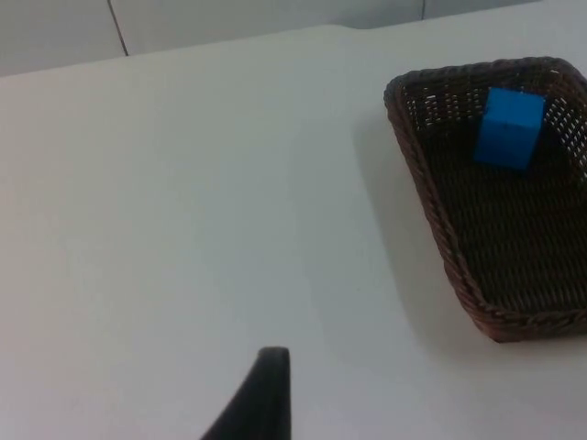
How much jaw opening does the large cube require?
I'd estimate 0.050 m.
Give me the range from the camera to the basket.
It's roughly 0.450 m from the lens.
What's your best estimate of how long the large cube is?
I'd put the large cube at 0.071 m.
